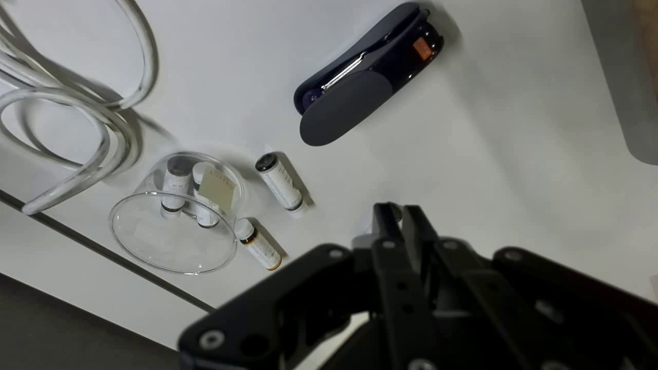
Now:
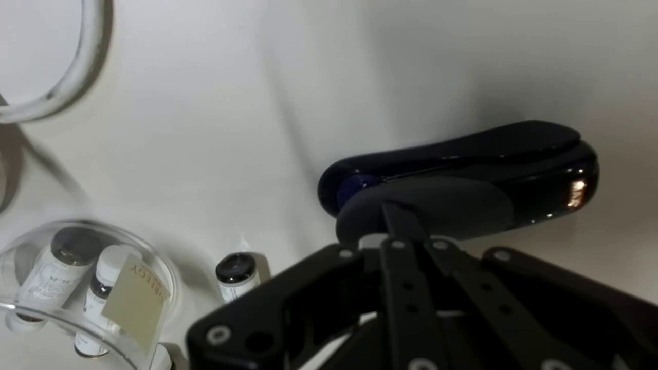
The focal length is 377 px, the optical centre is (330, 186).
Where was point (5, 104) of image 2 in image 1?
[122, 98]
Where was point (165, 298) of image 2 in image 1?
[234, 187]
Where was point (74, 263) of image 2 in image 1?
[181, 175]
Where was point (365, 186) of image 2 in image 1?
[313, 99]
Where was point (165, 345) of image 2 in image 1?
[246, 218]
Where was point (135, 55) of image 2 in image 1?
[171, 54]
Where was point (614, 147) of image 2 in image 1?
[491, 24]
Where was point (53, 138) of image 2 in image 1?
[149, 110]
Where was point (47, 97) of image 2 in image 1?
[139, 89]
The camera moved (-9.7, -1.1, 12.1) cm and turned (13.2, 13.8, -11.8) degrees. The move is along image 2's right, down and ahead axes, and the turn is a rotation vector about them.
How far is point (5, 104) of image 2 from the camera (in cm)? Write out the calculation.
In image 1: (122, 98)
Lens distortion: small
With the camera's turn undone = (122, 98) rotated by (-13.2, -13.8, 11.8) degrees = (14, 123)
Shift in y = 123 - 104 = 19 px
Pixels from centre = 123 - 186 = -63 px
Depth = (focal length * move down - pixels from centre * move ahead) / shift = (377 * (-1.1) - (-63) * 12.1) / 19 = (-414.7 - (-762.3)) / 19 = 347.6 / 19 = 18.3 cm
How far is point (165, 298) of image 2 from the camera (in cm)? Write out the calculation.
In image 1: (234, 187)
Lens distortion: small
With the camera's turn undone = (234, 187) rotated by (-13.2, -13.8, 11.8) degrees = (118, 247)
Shift in y = 247 - 298 = -51 px
Pixels from centre = 247 - 186 = 61 px
Depth = (focal length * move down - pixels from centre * move ahead) / shift = (377 * (-1.1) - 61 * 12.1) / (-51) = (-414.7 - 738.1) / (-51) = -1152.8 / (-51) = 22.6 cm
